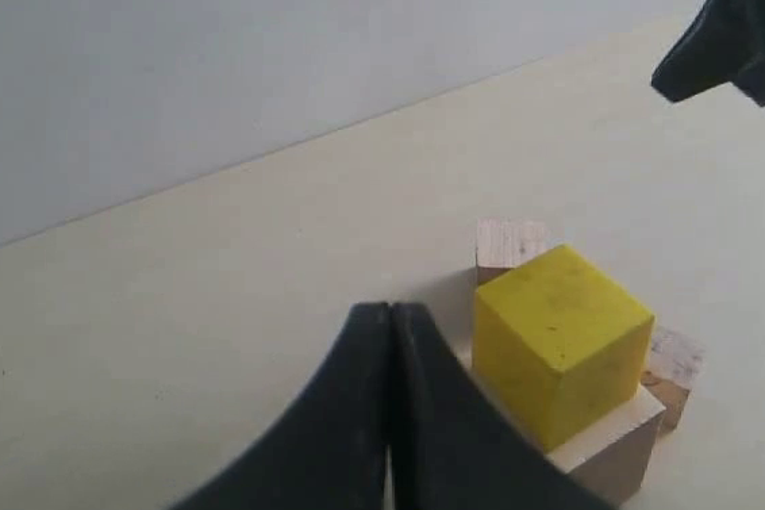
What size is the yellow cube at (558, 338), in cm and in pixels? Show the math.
Physical span ≈ 8.6 cm
Edge pixels: (503, 275), (617, 405)
Span in pixels = √((617 − 503)² + (405 − 275)²) = 173 px
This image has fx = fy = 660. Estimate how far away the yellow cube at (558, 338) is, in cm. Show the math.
Distance from the camera = focal length × physical span ÷ span in pixels = 660 × 8.6 ÷ 173 = 32.8 cm
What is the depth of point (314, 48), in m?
0.639
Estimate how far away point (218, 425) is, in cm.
43.5
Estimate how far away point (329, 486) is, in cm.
6.5
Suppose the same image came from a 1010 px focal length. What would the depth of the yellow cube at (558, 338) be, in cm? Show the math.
Distance from the camera = focal length × physical span ÷ span in pixels = 1010 × 8.6 ÷ 173 = 50.2 cm
